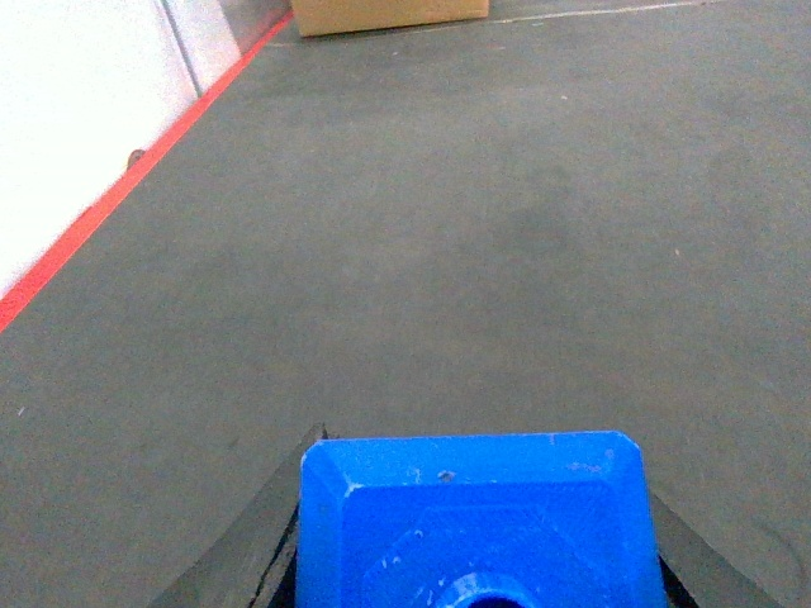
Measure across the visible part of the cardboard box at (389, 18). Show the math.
True span ≈ 42.8 cm
Endpoints: (295, 18), (477, 18)
Apparent span = 477 - 295 = 182 px
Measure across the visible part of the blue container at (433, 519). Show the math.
True span ≈ 4.6 cm
Endpoints: (300, 519), (650, 519)
Apparent span = 650 - 300 = 350 px
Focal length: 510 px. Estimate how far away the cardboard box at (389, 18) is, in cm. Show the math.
Distance = focal length · true span / apparent span = 510 · 42.8 / 182 = 119.9 cm
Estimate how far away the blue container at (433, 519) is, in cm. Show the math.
Distance = focal length · true span / apparent span = 510 · 4.6 / 350 = 6.7 cm
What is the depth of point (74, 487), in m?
0.36
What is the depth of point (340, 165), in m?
0.69
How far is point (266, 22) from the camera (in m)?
1.37
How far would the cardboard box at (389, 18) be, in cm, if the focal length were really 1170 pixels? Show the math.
Distance = focal length · true span / apparent span = 1170 · 42.8 / 182 = 275.1 cm
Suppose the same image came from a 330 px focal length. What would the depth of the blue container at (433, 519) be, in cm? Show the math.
Distance = focal length · true span / apparent span = 330 · 4.6 / 350 = 4.3 cm
